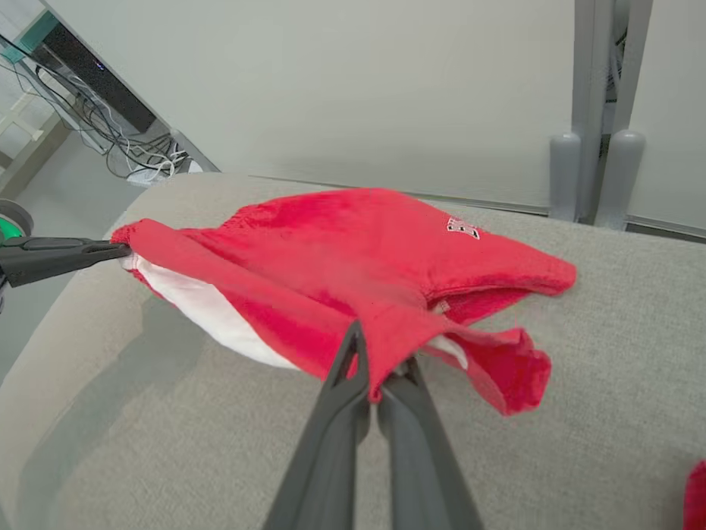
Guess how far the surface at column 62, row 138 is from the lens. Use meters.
2.027 m.
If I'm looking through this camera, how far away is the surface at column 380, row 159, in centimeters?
75.3 cm.
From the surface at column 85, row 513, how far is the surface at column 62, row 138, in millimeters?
2295 mm.
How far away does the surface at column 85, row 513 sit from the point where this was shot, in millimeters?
333 mm.
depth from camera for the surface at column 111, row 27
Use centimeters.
79.9 cm.
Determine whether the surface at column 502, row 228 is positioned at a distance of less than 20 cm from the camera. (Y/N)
N.
